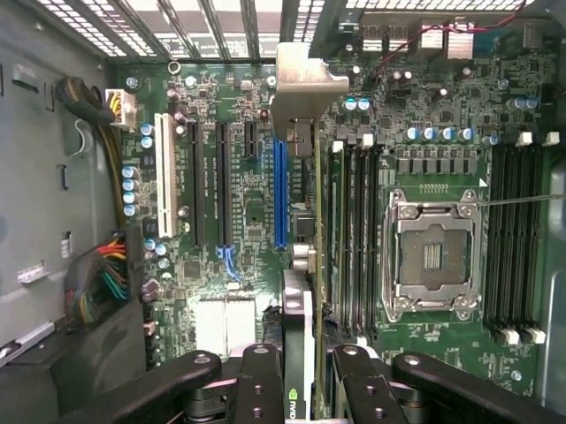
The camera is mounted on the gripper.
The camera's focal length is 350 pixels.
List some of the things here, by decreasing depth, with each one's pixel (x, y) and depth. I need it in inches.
- silver CPU socket: [431, 252]; 10.4 in
- green motherboard: [409, 154]; 10.1 in
- black memory slot: [373, 163]; 10.0 in
- black memory slot: [224, 200]; 10.0 in
- black memory slot: [360, 157]; 10.0 in
- blue capacitor: [150, 245]; 9.9 in
- blue capacitor: [161, 249]; 9.9 in
- blue expansion slot: [280, 154]; 9.9 in
- blue capacitor: [466, 135]; 9.8 in
- black memory slot: [195, 170]; 9.8 in
- blue capacitor: [428, 134]; 9.8 in
- blue capacitor: [129, 210]; 9.7 in
- blue capacitor: [130, 198]; 9.7 in
- black expansion slot: [251, 142]; 9.6 in
- blue capacitor: [128, 185]; 9.6 in
- blue capacitor: [128, 171]; 9.6 in
- blue capacitor: [147, 142]; 9.6 in
- blue capacitor: [146, 129]; 9.6 in
- white expansion slot: [164, 132]; 9.4 in

